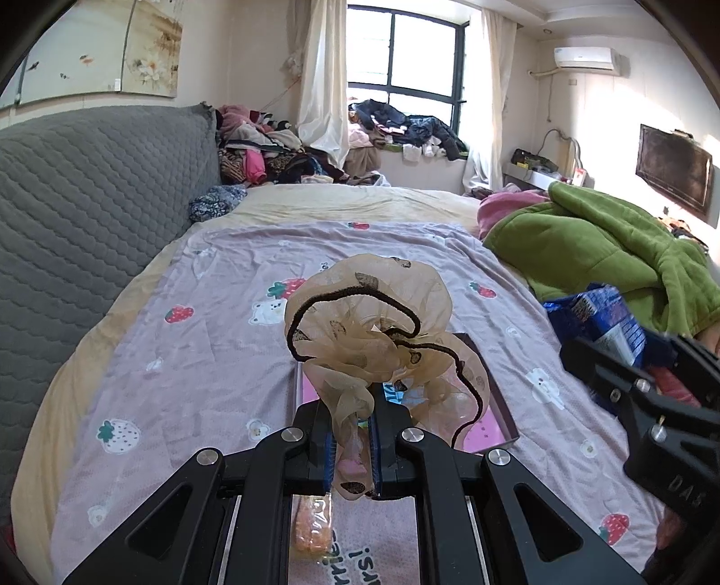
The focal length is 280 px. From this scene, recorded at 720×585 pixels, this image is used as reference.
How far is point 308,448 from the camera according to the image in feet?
0.250

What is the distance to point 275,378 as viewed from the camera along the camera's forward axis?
1.341 ft

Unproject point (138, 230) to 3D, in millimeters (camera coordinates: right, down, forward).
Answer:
(-713, -257, 681)

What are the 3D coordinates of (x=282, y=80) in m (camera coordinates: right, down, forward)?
(-0.655, -2.046, 1.799)

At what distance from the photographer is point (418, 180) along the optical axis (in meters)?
2.618

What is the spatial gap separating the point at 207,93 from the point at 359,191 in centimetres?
151.2

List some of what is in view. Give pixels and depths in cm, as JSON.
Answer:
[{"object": "strawberry-print bedsheet", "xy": [216, 342], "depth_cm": 45.6}, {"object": "pink shallow box", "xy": [491, 419], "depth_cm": 36.0}, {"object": "beige sheer scrunchie", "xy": [374, 324], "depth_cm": 9.3}]

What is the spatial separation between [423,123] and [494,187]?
99.2cm

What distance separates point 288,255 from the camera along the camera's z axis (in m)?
0.723

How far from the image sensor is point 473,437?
0.338 meters

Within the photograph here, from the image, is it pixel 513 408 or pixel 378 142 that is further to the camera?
pixel 378 142

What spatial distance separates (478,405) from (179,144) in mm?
1408

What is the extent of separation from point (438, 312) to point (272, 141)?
1.995 metres

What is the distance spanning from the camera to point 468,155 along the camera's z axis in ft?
8.169

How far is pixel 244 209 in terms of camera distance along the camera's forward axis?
1126 millimetres

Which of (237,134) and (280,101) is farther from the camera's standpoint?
(280,101)

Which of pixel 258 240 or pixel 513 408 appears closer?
pixel 513 408

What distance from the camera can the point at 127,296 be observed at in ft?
1.825
